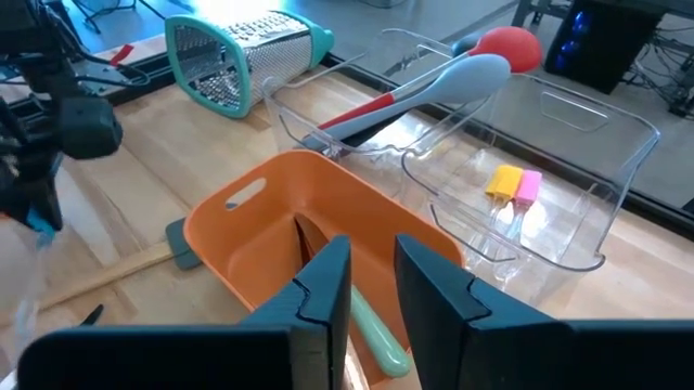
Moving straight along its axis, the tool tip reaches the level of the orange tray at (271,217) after 24.1 cm.
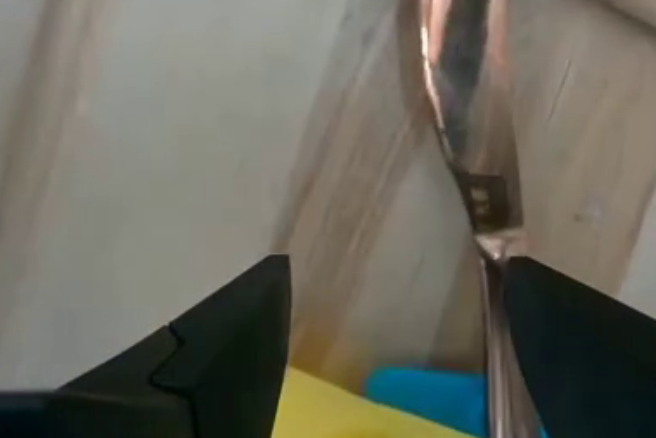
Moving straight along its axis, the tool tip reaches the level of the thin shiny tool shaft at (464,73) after 2.7 cm.
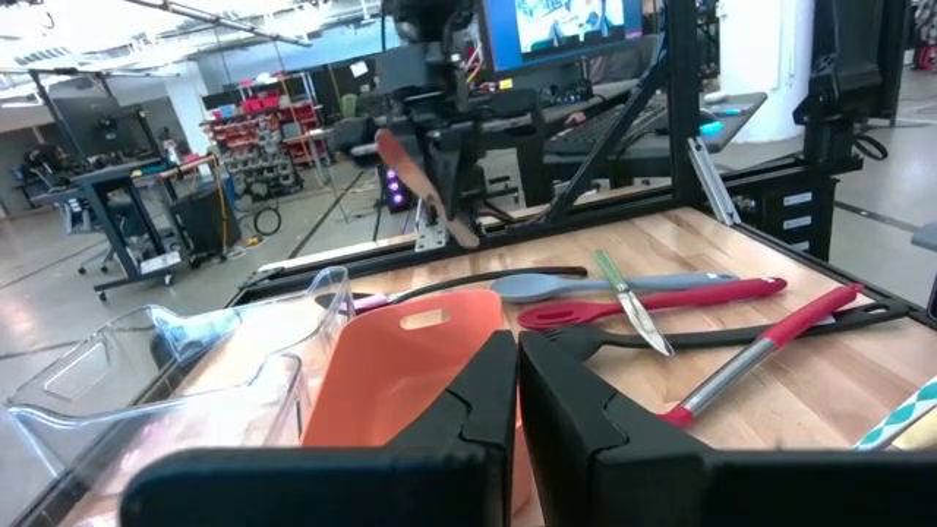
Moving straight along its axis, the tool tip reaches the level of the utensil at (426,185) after 31.8 cm.
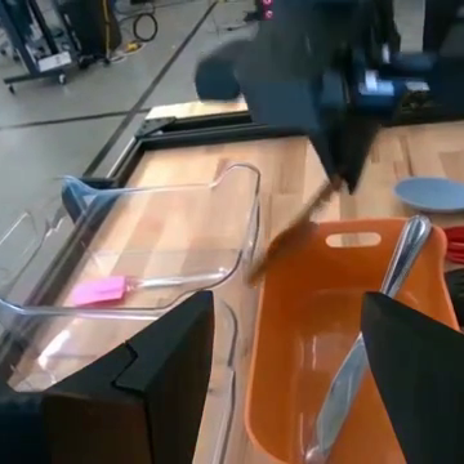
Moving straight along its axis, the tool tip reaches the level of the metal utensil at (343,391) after 15.2 cm.
